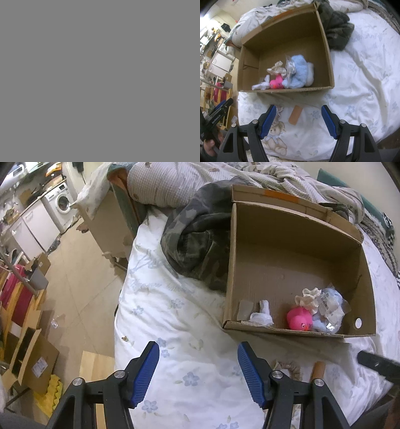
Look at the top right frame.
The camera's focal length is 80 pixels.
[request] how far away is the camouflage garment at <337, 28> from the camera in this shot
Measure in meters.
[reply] 0.184
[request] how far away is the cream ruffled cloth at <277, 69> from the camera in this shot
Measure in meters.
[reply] 0.205
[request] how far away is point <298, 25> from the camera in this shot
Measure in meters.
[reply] 0.181
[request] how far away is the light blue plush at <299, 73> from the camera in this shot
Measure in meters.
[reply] 0.184
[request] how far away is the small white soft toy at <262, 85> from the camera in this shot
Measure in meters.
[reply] 0.249
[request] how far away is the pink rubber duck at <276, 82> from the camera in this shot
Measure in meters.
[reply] 0.215
